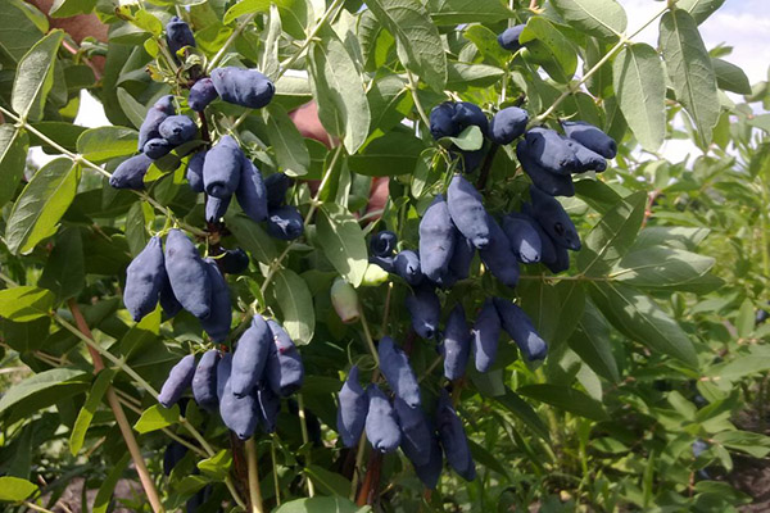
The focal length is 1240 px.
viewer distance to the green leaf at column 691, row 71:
35.6 centimeters
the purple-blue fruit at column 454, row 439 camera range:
37.7 centimeters
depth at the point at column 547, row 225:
36.3 centimeters
